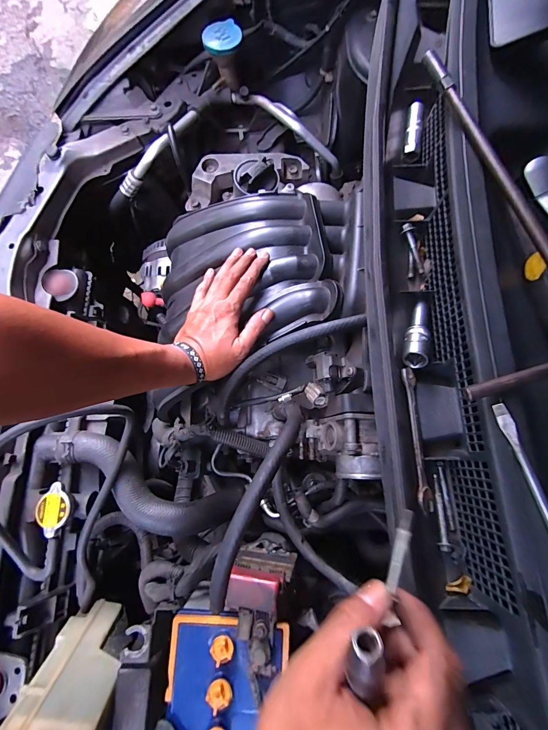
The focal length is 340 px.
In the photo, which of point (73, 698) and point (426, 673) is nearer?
point (426, 673)

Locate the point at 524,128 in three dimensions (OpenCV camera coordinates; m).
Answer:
(0.237, -0.224, 0.320)

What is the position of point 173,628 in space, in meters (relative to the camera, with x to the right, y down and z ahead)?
(-0.108, 0.284, 0.380)

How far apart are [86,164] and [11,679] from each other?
72.3cm

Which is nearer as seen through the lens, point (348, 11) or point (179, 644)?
point (179, 644)

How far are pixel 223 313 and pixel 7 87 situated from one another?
211.7cm

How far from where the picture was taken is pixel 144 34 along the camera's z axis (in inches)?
20.63

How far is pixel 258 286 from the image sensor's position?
0.447 m

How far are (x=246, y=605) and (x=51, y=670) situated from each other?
24.7cm

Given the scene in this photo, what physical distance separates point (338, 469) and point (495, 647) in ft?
0.604

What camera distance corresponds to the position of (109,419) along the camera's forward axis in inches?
22.13

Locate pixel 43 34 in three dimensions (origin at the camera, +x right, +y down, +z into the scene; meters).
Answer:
(-1.201, -1.726, 1.749)

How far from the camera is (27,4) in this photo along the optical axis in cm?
175.2

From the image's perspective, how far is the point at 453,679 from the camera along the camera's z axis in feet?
0.533

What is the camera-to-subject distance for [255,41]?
1.906 ft

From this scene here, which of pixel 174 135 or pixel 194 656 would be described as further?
pixel 174 135

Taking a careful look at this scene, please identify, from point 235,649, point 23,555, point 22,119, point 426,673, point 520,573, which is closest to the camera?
point 426,673

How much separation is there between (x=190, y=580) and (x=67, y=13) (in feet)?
8.947

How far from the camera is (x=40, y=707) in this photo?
362 mm

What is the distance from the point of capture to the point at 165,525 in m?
0.470

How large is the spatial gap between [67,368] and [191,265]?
300 mm

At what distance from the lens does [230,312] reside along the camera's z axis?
408 millimetres

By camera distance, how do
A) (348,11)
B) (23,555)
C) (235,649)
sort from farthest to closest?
(348,11), (23,555), (235,649)
